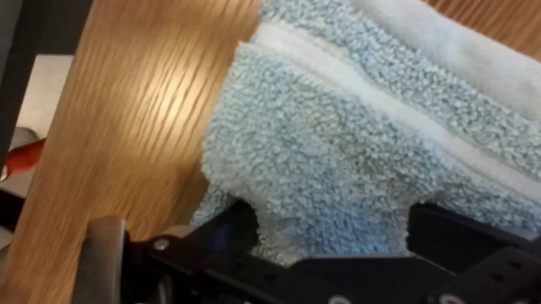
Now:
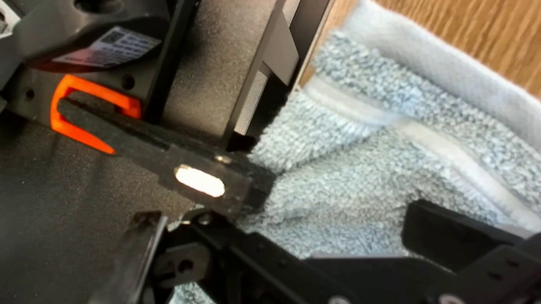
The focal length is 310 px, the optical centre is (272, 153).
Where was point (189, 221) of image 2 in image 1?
on the gripper
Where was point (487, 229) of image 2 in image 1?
on the gripper
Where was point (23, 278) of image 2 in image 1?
out of view
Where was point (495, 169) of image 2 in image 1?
out of view
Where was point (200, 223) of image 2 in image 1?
on the gripper
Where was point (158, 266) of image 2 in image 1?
on the gripper
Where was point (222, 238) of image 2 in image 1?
on the gripper
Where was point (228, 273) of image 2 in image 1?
on the gripper
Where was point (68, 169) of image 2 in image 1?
out of view
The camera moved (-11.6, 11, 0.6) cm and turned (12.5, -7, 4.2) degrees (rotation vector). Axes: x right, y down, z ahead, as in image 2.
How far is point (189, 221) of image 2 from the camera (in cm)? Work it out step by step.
Match in image 1: it moves with the camera, so can't triangulate
Estimated depth: about 11.3 cm
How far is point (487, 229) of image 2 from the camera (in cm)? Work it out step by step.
Match in image 1: it moves with the camera, so can't triangulate
Estimated depth: about 10.6 cm
